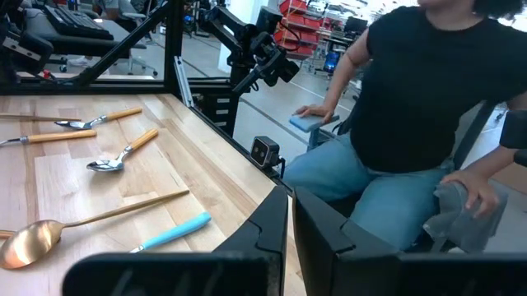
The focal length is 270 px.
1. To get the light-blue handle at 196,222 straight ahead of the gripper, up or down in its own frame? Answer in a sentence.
In the gripper's frame, pointing straight at the light-blue handle at 196,222 requires the gripper to move down.
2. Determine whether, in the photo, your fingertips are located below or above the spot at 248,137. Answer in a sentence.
In the photo, the fingertips are below the spot at 248,137.
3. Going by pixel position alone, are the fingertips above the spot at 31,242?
Yes.
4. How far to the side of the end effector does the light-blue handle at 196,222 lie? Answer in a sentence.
My estimate is 9.8 cm left.
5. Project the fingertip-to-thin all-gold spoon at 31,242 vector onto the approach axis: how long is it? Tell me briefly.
12.1 cm.
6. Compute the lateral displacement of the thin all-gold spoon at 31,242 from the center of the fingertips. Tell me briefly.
For the thin all-gold spoon at 31,242: 24.6 cm left.
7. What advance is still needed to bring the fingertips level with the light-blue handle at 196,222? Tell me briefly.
Approx. 18.8 cm.
